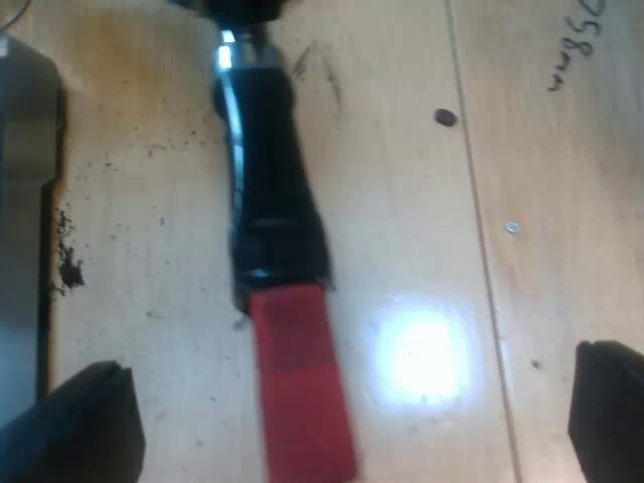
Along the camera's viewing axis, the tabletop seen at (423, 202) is 33.4 cm out.
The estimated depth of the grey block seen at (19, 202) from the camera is 31.7 cm.
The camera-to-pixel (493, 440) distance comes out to 29.9 cm.
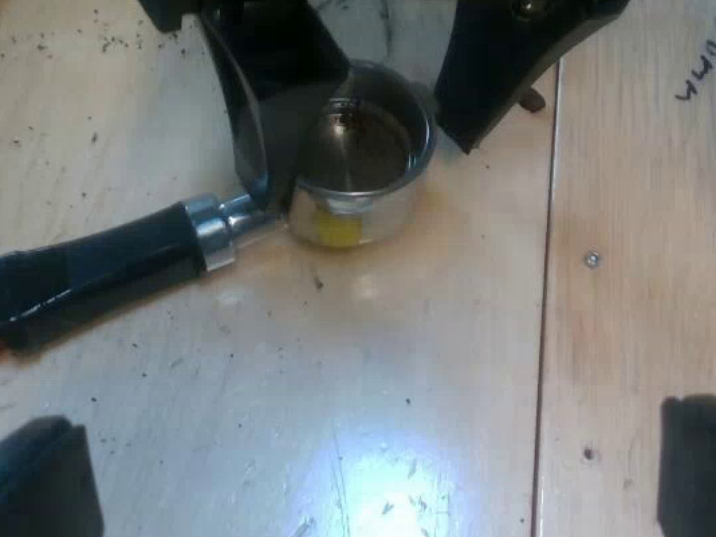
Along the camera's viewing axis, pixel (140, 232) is 27.2 cm out.
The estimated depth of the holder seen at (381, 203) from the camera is 26.4 cm.
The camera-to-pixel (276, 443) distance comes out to 26.9 cm.
